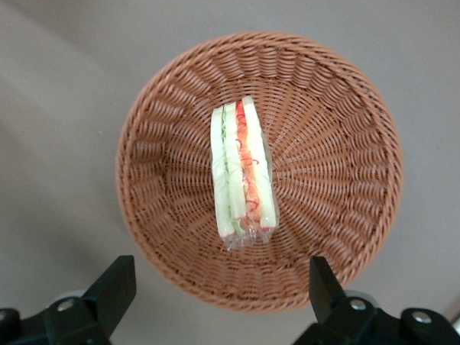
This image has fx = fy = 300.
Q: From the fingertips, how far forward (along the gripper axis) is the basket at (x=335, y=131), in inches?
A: Approximately 7.2 in
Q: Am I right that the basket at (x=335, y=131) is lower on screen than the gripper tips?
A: No
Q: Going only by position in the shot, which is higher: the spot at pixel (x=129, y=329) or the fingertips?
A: The fingertips
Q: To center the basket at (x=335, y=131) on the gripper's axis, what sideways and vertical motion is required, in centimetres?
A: Right: 11.4 cm / up: 6.1 cm
